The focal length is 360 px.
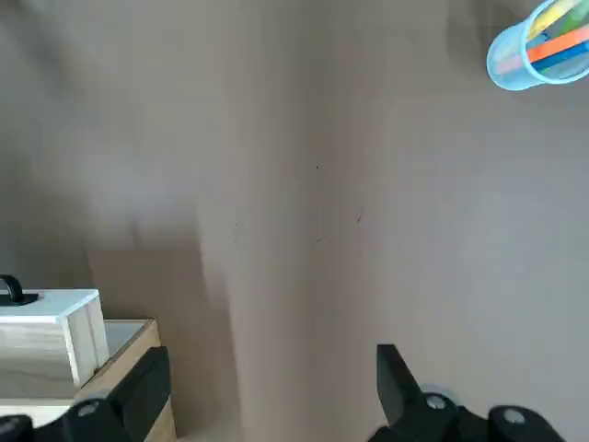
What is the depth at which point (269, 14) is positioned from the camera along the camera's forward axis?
0.49 meters

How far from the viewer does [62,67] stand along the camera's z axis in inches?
21.01

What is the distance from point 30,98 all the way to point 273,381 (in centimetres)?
60.8

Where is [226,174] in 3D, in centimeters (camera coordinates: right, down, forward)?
(-10.5, -7.4, 54.7)

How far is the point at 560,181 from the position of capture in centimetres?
50.1

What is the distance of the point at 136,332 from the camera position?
580 millimetres

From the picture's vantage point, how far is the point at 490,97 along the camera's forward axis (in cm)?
48.4

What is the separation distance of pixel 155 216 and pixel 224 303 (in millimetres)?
181

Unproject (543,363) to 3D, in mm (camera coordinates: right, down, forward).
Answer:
(398, 226, 568)

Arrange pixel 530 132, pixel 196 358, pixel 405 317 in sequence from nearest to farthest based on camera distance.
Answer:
pixel 530 132 < pixel 405 317 < pixel 196 358

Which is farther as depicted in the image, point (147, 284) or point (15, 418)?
point (147, 284)

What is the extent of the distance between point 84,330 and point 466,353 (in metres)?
0.57

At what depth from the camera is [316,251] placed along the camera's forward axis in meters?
0.56

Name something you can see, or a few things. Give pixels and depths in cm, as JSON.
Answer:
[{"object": "cup", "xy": [537, 45], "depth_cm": 41.3}]

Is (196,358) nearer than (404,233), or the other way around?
(404,233)

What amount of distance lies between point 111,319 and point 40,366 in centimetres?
13.3

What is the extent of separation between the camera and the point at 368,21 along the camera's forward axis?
0.48m

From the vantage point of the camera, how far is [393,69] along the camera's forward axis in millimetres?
488
